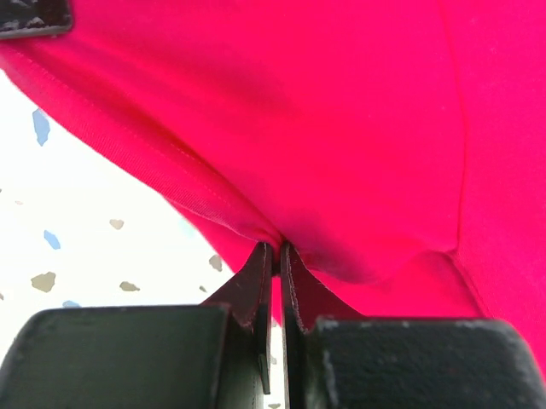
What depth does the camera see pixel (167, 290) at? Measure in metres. about 0.214 metres
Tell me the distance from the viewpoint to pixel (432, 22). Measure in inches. about 5.1 inches
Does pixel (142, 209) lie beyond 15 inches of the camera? no
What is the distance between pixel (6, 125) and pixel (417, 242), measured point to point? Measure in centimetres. about 23.9 centimetres
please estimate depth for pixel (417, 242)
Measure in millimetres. about 155 millimetres
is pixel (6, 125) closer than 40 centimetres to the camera yes
